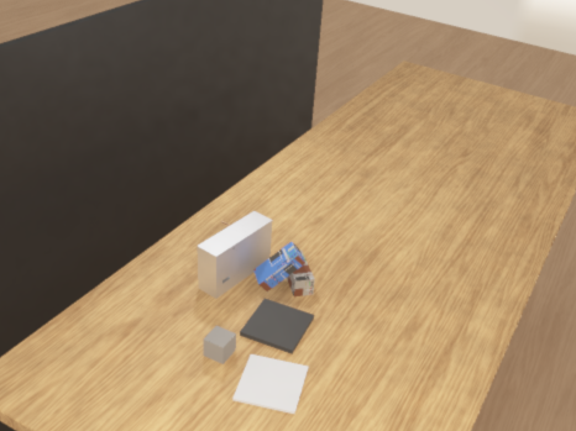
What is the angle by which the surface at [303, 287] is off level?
89 deg

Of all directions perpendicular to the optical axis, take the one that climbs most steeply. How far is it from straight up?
34 deg

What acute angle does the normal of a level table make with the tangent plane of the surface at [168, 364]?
90 deg

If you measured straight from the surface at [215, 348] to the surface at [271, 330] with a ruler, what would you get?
11.6 cm

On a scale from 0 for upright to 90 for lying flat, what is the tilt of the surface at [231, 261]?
0 deg

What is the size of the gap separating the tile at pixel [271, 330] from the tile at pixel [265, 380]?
2.4 cm

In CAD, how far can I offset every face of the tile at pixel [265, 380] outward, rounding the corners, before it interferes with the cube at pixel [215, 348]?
2.9 cm

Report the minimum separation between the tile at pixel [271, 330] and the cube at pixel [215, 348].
3.4 cm

